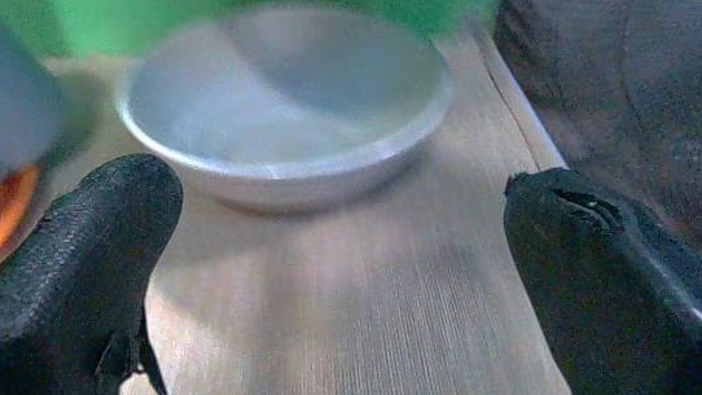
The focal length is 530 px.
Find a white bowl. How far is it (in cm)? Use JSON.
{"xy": [285, 110], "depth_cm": 31.6}
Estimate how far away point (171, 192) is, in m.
0.099
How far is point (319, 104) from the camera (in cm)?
31.6
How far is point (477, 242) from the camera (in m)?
0.240
